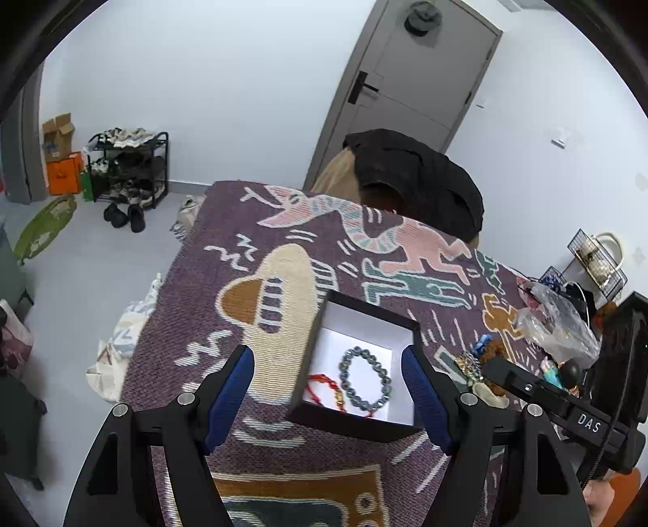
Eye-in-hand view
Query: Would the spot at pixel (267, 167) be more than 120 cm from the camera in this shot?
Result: yes
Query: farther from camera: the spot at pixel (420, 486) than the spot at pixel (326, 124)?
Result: no
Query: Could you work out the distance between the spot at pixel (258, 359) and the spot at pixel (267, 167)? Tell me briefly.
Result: Around 158.9 cm, point to point.
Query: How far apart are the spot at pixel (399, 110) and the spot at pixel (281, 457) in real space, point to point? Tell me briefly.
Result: 174.8 cm
